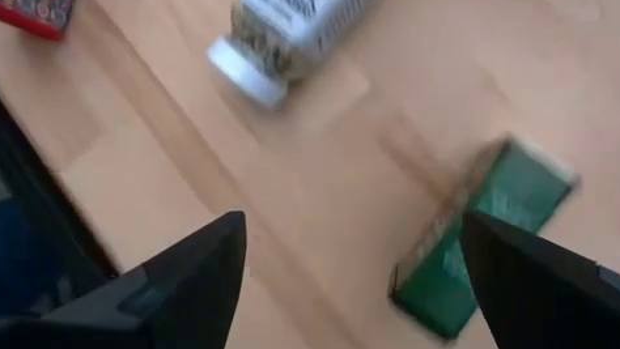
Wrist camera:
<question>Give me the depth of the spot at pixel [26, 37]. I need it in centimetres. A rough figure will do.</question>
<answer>About 28 cm</answer>
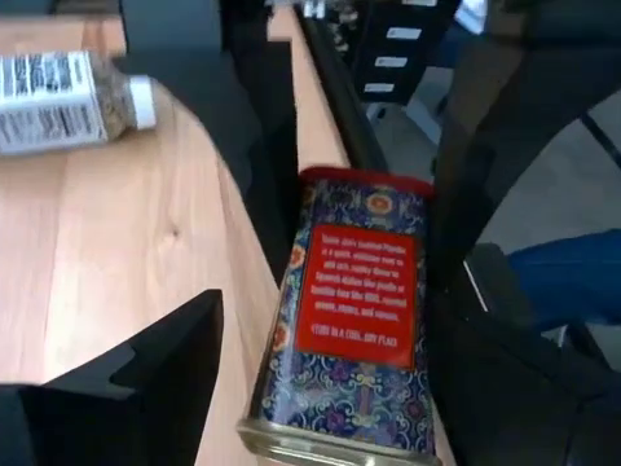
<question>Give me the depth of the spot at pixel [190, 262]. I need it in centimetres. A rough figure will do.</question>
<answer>About 23 cm</answer>
